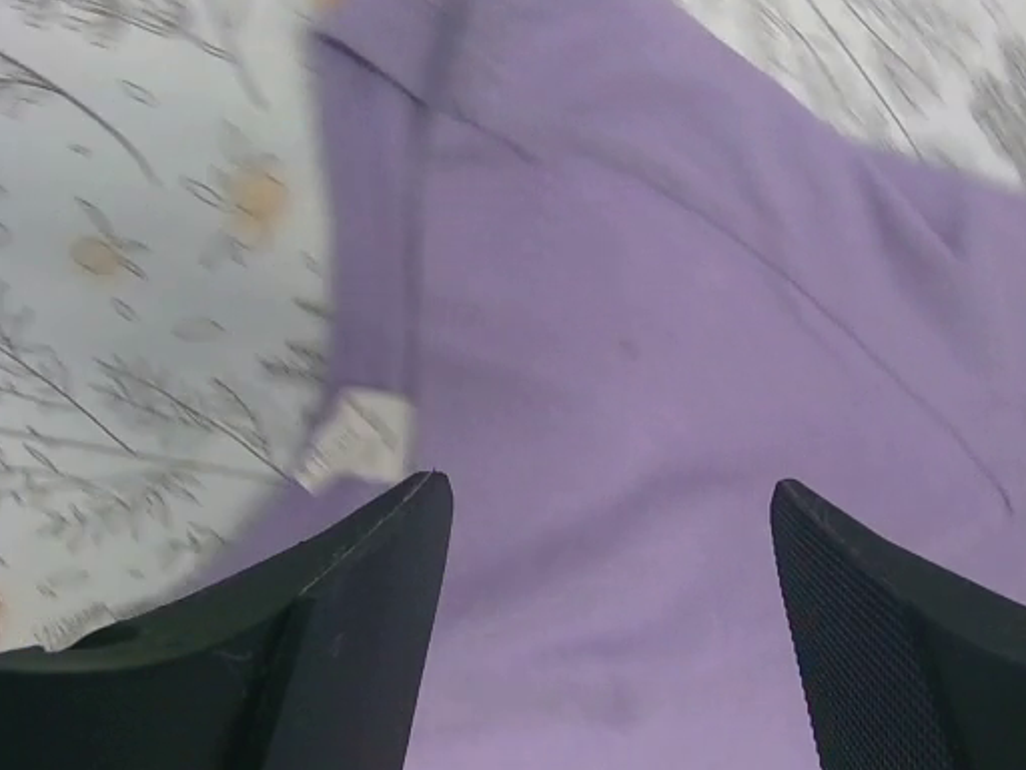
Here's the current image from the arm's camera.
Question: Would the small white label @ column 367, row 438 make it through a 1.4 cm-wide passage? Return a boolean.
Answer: False

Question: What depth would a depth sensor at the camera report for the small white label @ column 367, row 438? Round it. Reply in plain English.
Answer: 22 cm from the camera.

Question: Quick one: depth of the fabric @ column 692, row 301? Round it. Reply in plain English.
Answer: Its depth is about 24 cm.

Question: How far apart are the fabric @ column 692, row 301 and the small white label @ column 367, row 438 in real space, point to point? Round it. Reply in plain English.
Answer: About 10 cm, straight-line.

